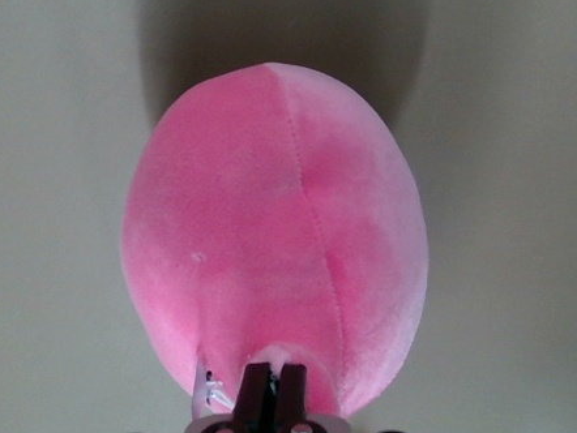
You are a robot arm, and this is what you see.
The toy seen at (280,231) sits 6.5 inches from the camera.
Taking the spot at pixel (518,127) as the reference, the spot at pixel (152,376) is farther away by 4.5 inches.
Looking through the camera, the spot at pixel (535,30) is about 11.6 inches away.
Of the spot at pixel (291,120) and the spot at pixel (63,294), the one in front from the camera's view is the spot at pixel (291,120).
